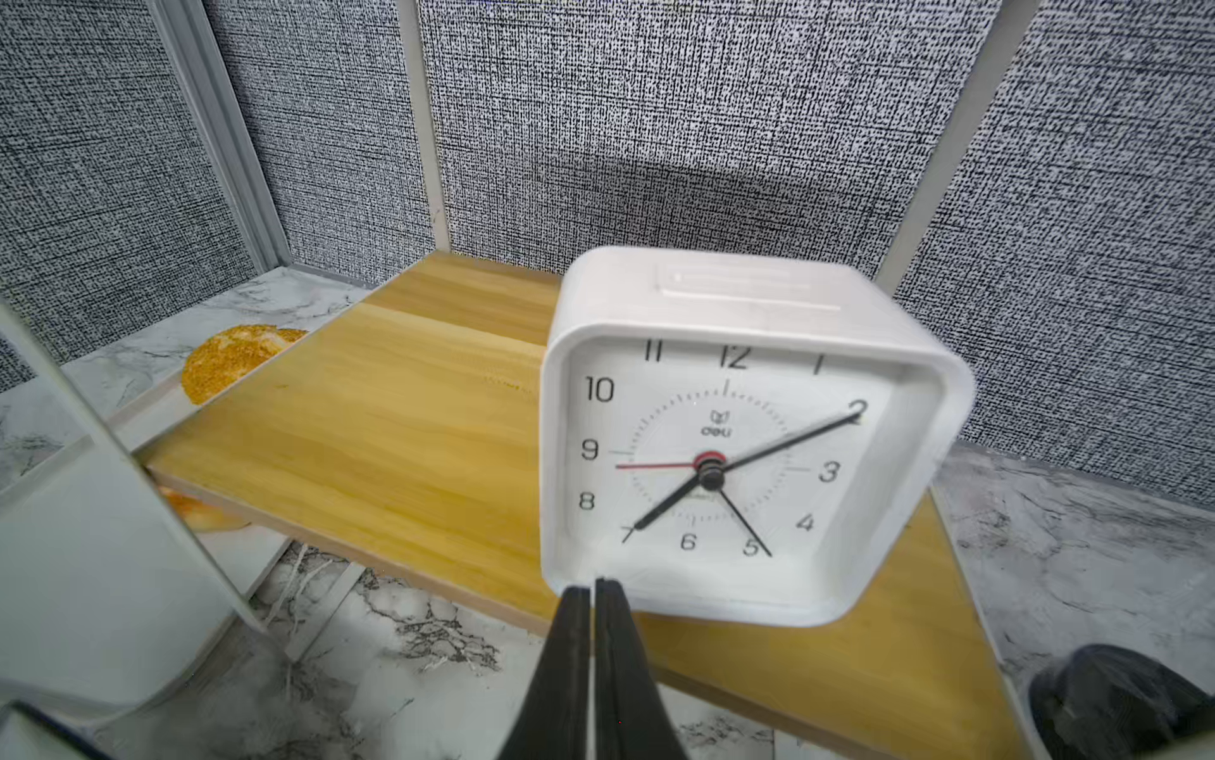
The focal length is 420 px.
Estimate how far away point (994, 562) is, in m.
0.33
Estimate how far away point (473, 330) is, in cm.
23.5
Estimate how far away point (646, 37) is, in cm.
38.5
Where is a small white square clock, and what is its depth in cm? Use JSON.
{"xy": [757, 407], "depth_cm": 9.7}
